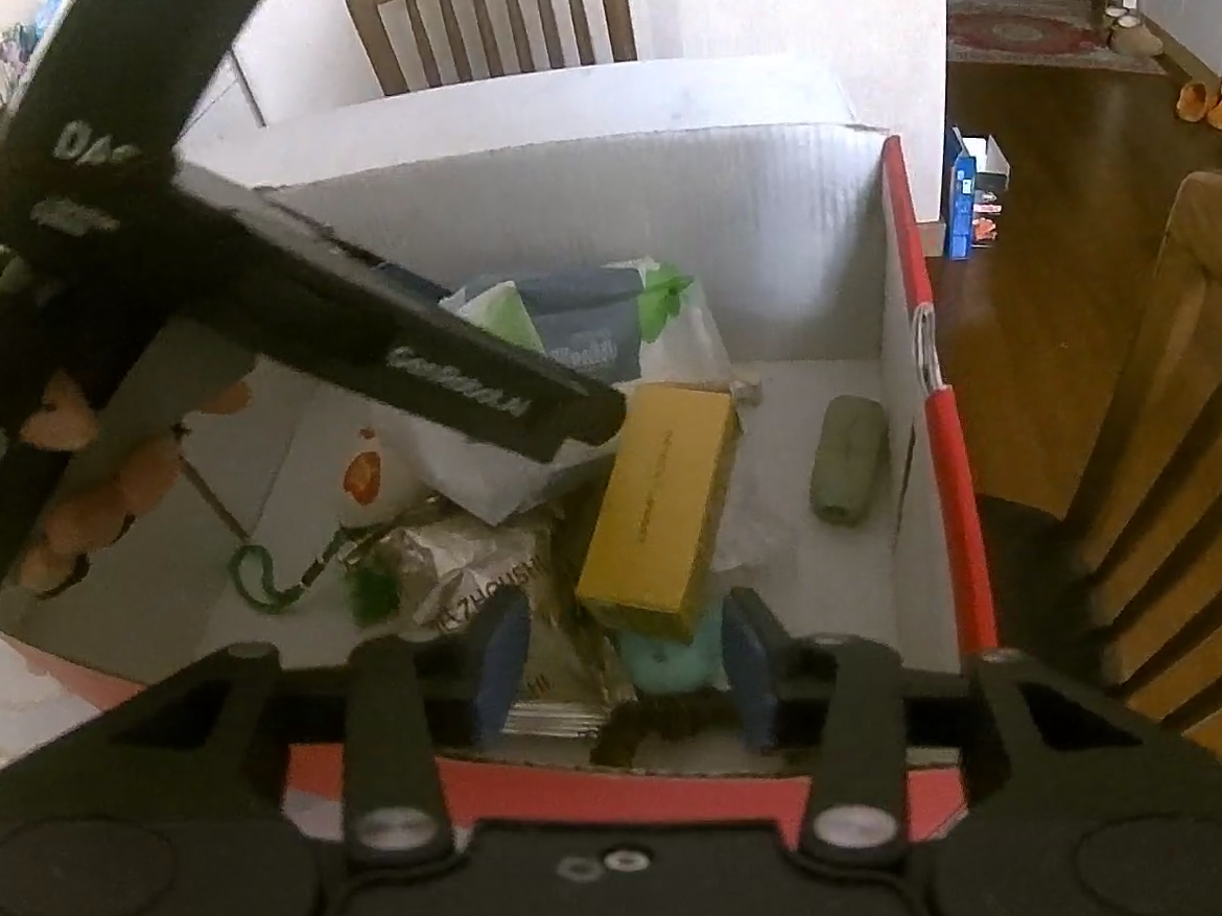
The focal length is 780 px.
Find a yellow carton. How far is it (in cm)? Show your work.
Location: (661, 508)
Edges: (604, 493), (719, 519)
Apparent span = sqrt((719 - 604)^2 + (519 - 493)^2) = 118 px
Real span: about 3.4 cm
Depth = focal length * real span / apparent span = 780 * 3.4 / 118 = 22.5 cm
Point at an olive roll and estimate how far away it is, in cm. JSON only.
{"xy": [843, 472], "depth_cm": 26.9}
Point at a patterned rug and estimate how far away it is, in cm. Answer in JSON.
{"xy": [1033, 33], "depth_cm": 214.4}
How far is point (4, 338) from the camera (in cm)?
10.4
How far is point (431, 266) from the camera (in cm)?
31.6
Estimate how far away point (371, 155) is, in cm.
55.4
